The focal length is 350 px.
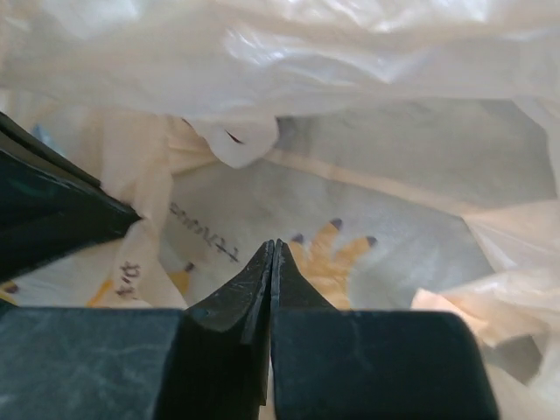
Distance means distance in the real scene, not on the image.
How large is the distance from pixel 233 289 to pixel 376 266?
0.132 m

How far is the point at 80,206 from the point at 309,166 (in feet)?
0.450

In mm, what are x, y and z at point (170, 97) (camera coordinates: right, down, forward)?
(-47, -45, 139)

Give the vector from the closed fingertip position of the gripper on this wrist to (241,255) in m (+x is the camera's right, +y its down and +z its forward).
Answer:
(-0.026, 0.014, 0.086)

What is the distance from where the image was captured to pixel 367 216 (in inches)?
8.42

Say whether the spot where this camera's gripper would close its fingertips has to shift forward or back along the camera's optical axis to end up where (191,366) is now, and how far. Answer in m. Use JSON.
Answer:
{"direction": "back", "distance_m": 0.110}

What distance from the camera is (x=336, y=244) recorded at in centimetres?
21.6

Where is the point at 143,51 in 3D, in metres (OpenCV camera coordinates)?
(-0.053, -0.058, 0.126)

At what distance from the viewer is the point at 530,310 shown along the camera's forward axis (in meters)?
0.159

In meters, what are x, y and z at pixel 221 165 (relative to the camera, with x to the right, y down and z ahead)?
(-0.048, -0.032, 0.257)

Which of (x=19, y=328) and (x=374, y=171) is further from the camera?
(x=374, y=171)

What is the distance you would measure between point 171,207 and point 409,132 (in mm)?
179

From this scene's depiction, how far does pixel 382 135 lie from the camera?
0.730 ft

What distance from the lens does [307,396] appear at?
29 mm

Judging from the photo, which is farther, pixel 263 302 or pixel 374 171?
pixel 374 171

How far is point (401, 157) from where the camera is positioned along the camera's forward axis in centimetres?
21.6

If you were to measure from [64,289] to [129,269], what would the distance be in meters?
0.031

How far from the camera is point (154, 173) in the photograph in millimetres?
189

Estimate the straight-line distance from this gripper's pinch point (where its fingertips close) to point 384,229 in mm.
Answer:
88

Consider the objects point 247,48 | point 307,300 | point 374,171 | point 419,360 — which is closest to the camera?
point 419,360

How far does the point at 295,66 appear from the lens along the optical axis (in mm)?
128

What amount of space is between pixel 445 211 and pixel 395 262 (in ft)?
0.137

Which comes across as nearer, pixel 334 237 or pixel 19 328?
pixel 19 328

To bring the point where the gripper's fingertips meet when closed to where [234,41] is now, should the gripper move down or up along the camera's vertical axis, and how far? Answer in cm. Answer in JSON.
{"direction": "up", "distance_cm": 7.9}

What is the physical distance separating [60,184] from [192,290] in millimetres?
122

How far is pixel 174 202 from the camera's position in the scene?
10.35 inches

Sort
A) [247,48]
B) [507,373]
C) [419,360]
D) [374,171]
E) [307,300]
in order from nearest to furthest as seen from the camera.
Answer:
1. [419,360]
2. [307,300]
3. [247,48]
4. [507,373]
5. [374,171]
